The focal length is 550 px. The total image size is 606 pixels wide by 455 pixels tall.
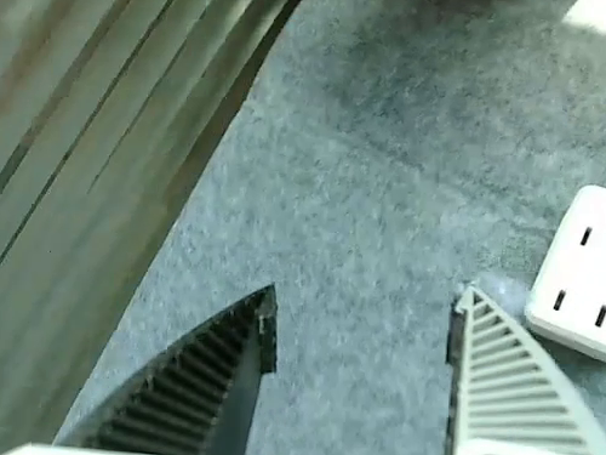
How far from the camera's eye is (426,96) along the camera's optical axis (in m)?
0.232

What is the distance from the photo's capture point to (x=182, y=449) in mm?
85

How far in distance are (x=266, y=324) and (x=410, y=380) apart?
98 mm

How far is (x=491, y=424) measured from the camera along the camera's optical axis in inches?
3.27

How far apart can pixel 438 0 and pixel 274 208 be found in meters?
0.118

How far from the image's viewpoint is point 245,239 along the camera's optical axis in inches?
10.10

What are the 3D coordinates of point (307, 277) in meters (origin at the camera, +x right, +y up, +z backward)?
(0.002, -0.021, -0.236)

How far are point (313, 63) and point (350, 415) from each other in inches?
6.37

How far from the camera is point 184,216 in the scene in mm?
278

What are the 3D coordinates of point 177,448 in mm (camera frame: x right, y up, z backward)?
(-19, -34, -85)

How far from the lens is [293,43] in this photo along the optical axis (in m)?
0.275

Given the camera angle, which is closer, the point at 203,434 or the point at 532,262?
the point at 203,434

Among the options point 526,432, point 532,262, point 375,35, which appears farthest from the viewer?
point 375,35

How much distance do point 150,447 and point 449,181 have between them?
164 millimetres

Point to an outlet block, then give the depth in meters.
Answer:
[598,273], 0.169 meters

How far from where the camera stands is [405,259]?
0.217 metres

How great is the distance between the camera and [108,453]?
8.2 cm

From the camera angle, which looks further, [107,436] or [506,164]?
[506,164]
